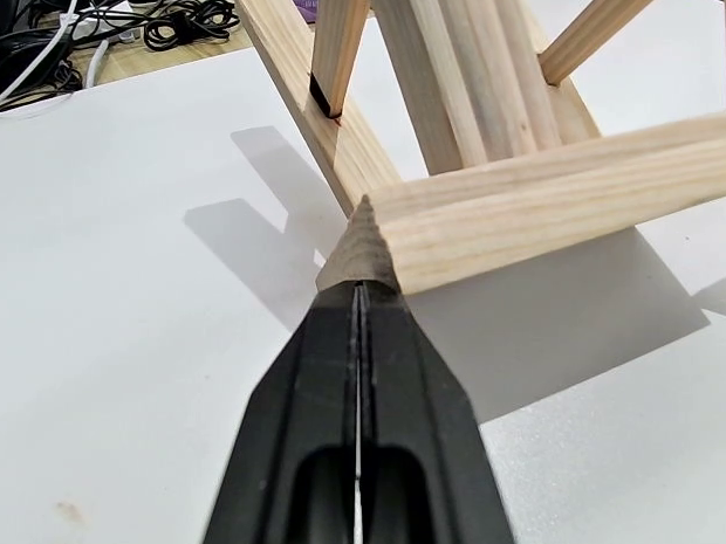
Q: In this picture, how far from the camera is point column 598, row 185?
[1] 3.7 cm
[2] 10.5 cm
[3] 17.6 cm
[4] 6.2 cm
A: 2
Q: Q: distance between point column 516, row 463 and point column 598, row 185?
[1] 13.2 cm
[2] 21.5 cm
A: 1
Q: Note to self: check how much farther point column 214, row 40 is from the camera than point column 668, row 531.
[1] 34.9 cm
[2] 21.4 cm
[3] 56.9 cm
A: 1
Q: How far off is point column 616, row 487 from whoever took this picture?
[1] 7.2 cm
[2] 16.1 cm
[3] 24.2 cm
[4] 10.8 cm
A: 2
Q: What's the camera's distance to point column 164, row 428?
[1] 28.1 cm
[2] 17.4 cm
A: 2
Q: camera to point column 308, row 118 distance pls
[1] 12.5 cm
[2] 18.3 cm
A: 2
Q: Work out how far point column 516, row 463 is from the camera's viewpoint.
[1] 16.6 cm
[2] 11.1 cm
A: 1
